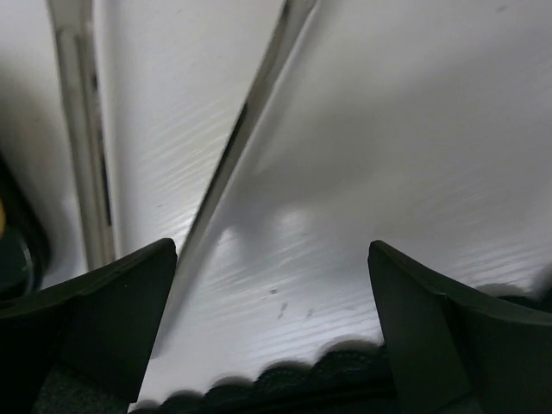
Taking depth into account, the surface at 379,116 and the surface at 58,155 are 17.3 centimeters apart.
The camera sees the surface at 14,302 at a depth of 8.2 centimeters.
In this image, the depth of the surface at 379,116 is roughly 14.6 centimeters.
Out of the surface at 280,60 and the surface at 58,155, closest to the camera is the surface at 280,60.
